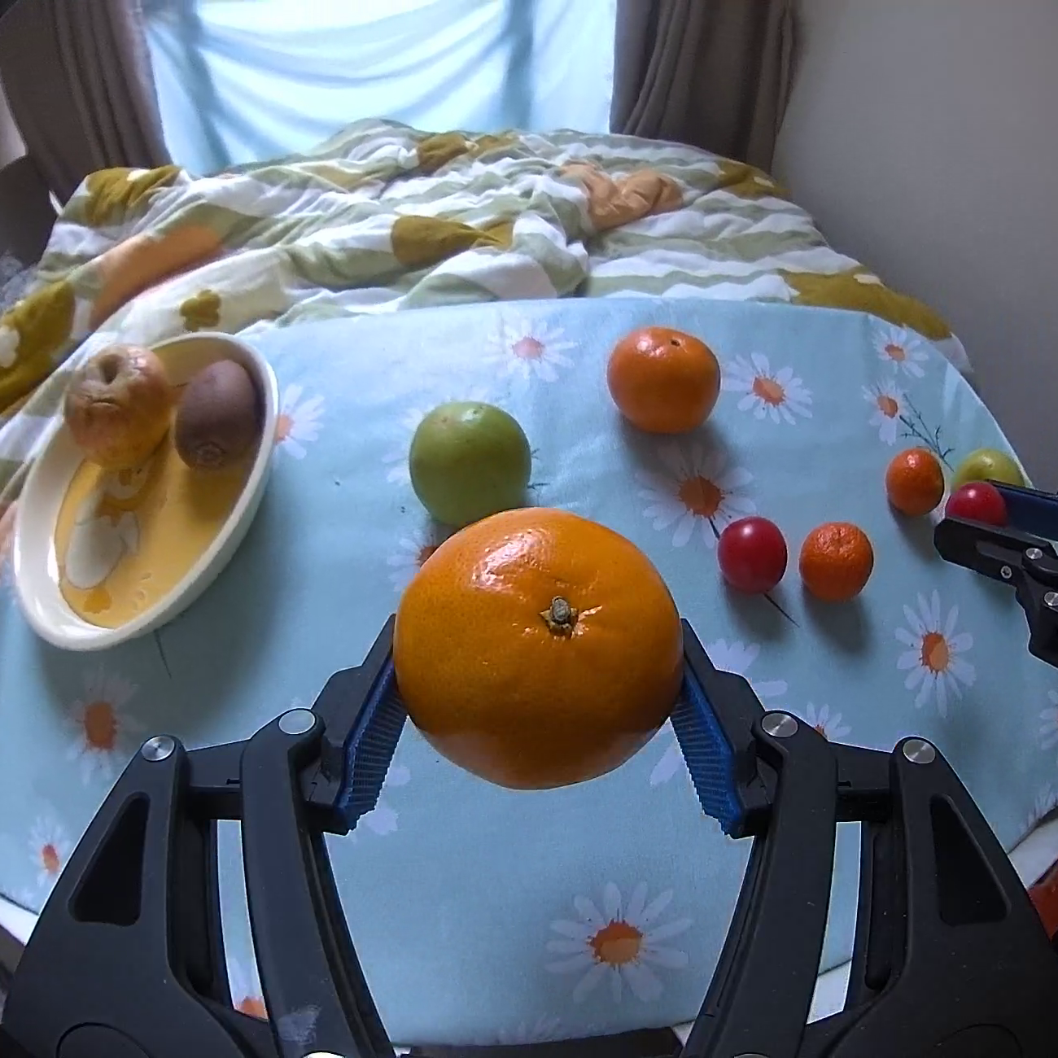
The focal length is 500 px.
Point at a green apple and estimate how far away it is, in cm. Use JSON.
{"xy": [469, 462], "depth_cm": 19.3}
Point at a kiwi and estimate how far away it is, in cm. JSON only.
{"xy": [216, 413], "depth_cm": 20.6}
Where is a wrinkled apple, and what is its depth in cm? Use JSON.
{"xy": [117, 404], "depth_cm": 18.6}
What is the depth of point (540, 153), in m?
0.854
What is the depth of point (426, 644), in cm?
8.4
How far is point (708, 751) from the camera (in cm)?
7.6
